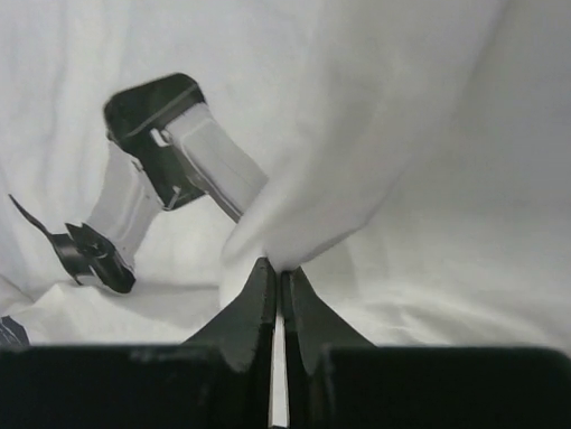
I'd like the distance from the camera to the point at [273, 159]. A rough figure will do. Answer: 0.17 m.
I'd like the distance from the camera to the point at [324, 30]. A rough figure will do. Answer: 0.14 m.
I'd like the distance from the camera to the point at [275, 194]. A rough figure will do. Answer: 0.17 m.
